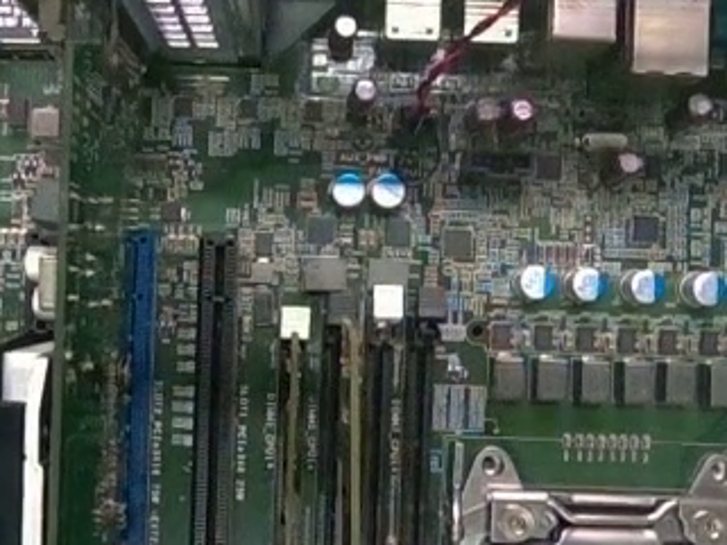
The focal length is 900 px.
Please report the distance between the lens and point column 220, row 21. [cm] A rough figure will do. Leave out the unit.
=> 19
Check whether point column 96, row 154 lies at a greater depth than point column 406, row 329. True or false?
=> false
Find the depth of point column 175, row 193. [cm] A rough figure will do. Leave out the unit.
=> 22
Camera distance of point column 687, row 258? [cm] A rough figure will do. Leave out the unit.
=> 23
